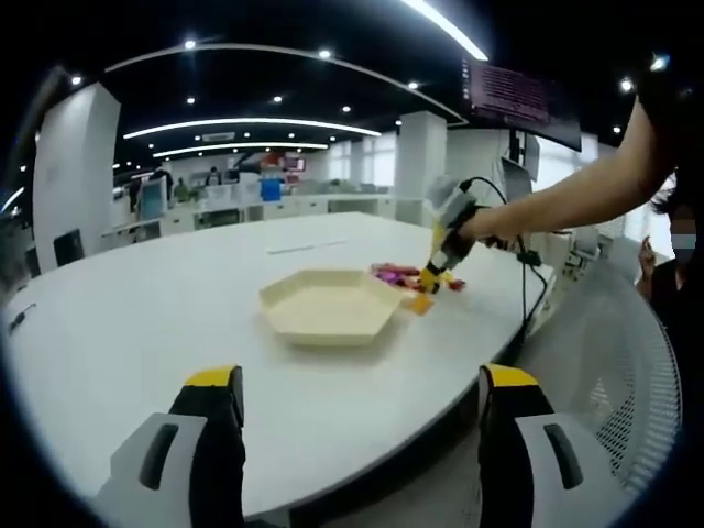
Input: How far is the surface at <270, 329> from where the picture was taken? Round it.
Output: Measured from the camera, the surface at <270, 329> is 12 in away.
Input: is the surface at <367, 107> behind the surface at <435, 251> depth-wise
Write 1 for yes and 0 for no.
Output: 1
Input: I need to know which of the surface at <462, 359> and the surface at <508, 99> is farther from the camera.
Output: Of the surface at <462, 359> and the surface at <508, 99>, the more remote from the camera is the surface at <508, 99>.
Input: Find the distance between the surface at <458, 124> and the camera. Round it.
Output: As far as I can tell, the surface at <458, 124> is 163 in from the camera.
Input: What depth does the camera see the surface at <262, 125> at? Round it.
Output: The scene depth at the surface at <262, 125> is 179 in.
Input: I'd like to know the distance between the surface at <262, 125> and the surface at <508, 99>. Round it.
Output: A string stretched from the surface at <262, 125> to the surface at <508, 99> would measure 223 in.
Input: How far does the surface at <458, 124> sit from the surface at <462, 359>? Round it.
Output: distance from the surface at <462, 359> to the surface at <458, 124> is roughly 217 in
